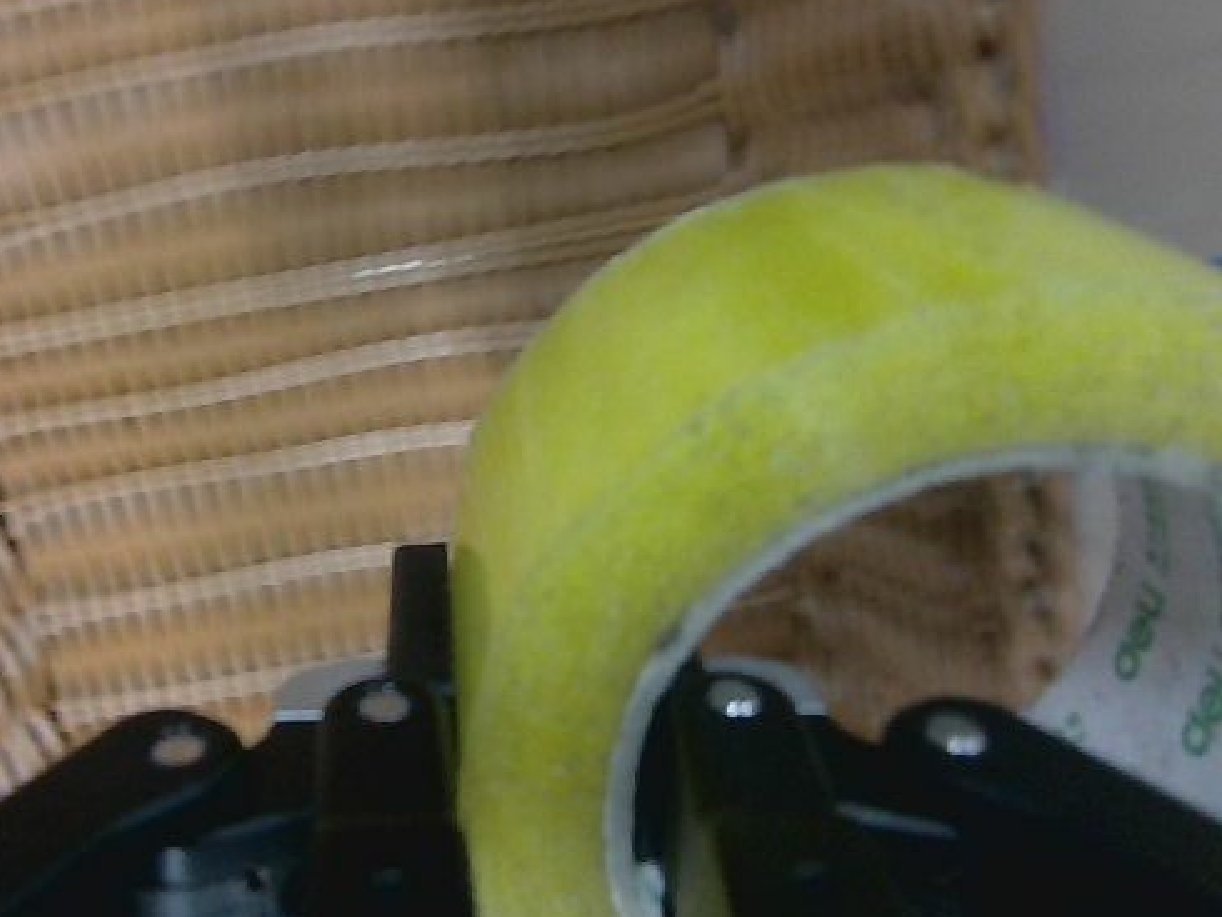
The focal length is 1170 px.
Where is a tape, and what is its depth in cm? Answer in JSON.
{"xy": [830, 346], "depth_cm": 10.3}
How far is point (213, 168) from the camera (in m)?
0.250
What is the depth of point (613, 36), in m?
0.242
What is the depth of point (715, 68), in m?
0.244
